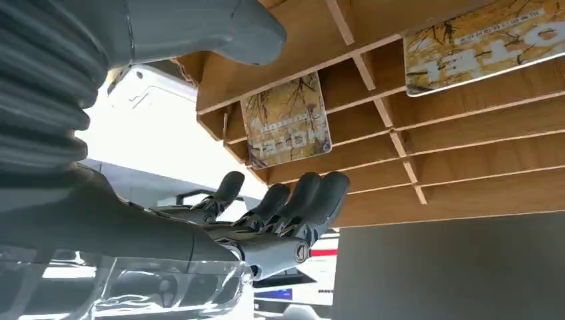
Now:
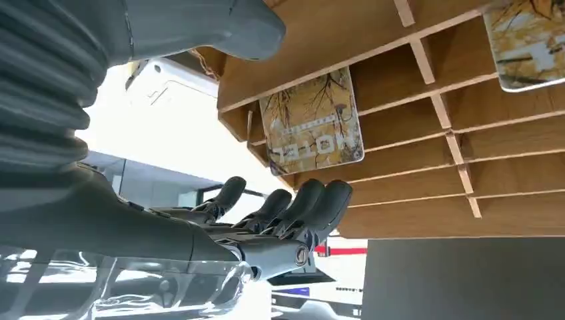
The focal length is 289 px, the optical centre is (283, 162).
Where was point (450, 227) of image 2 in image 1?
[402, 212]
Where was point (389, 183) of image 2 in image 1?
[350, 175]
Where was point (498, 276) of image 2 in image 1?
[448, 257]
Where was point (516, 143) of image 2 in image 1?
[445, 138]
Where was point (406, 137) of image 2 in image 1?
[358, 134]
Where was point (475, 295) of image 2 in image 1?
[429, 274]
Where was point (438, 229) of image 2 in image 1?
[392, 215]
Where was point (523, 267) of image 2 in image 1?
[468, 248]
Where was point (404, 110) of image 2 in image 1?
[357, 112]
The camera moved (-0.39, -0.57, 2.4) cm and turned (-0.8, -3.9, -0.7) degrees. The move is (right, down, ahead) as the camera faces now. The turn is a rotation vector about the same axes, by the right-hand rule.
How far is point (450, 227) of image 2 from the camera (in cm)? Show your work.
In image 1: (402, 212)
Lens distortion: small
Without the rotation = (402, 212) rotated by (0.8, 3.9, 0.7) degrees = (425, 211)
Disparity in x = 425 − 450 = -25 px
Pixels from centre = 425 − 283 = 142 px
Depth = (focal length × move right − pixels from centre × move ahead) ÷ disparity = (289 × (-0.39) − 142 × 2.4) ÷ (-25) = (-112.71 − 340.8) ÷ (-25) = -453.51 ÷ (-25) = 18.1 cm
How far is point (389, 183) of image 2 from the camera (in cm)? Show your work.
In image 1: (350, 175)
Lens distortion: small
Without the rotation = (350, 175) rotated by (0.8, 3.9, 0.7) degrees = (371, 172)
Disparity in x = 371 − 389 = -18 px
Pixels from centre = 371 − 283 = 88 px
Depth = (focal length × move right − pixels from centre × move ahead) ÷ disparity = (289 × (-0.39) − 88 × 2.4) ÷ (-18) = (-112.71 − 211.2) ÷ (-18) = -323.91 ÷ (-18) = 18.0 cm
